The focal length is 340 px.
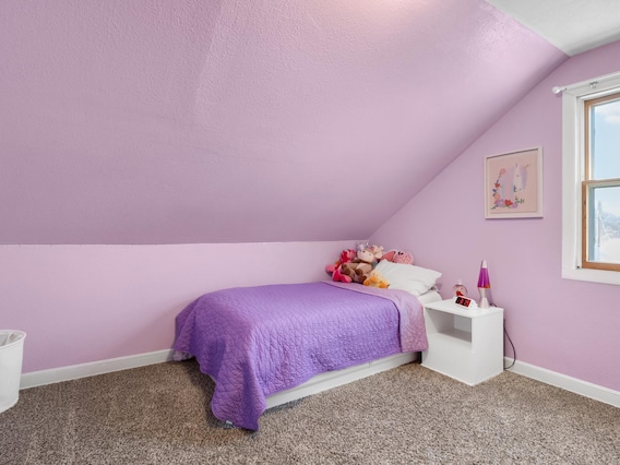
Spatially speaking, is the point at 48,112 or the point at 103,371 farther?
the point at 103,371

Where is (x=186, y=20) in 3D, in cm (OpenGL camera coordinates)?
(-52, 89, -141)

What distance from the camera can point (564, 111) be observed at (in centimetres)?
244

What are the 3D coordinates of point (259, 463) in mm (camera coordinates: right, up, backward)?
(-241, -1086, -1593)

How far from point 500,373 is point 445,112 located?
199 centimetres

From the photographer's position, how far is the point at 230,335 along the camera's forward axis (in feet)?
6.62

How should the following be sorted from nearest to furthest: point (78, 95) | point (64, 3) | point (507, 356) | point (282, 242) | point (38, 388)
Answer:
point (64, 3), point (78, 95), point (38, 388), point (507, 356), point (282, 242)

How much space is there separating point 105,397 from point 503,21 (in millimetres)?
3283

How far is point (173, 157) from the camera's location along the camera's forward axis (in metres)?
2.04

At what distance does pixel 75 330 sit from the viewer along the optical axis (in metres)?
2.42

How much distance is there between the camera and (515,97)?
265cm

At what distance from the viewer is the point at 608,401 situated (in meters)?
2.24

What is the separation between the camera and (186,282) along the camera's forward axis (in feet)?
9.37

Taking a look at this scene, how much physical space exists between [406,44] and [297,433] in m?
2.20

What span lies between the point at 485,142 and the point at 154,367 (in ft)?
10.6

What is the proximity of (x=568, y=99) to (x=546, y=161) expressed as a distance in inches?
16.4

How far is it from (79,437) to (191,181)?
1566mm

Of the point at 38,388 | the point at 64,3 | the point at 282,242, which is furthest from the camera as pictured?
the point at 282,242

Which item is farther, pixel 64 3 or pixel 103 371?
pixel 103 371

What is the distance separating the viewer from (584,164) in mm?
2442

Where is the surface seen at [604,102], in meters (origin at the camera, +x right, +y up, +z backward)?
(1.96, 0.87, -2.38)

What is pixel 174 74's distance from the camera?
5.23 feet

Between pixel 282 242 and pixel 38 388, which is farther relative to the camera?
pixel 282 242
